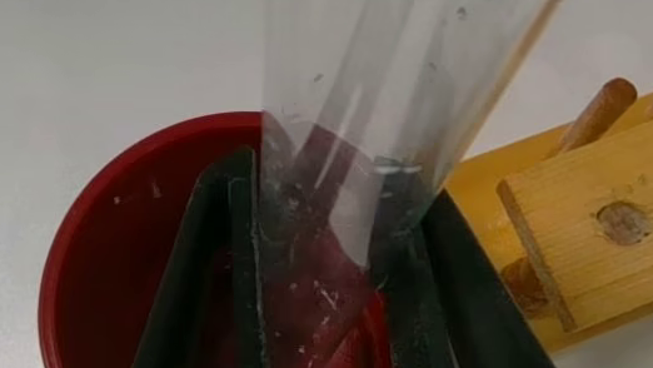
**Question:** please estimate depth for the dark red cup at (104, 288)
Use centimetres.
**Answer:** 18.0 centimetres

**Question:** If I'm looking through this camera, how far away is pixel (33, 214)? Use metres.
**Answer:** 0.258 metres

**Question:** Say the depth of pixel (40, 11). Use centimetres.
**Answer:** 28.5 centimetres

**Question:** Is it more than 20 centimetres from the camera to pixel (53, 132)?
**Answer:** Yes

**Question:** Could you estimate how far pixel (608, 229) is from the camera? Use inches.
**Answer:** 6.7 inches

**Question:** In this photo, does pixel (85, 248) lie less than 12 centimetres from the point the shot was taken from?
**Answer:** No

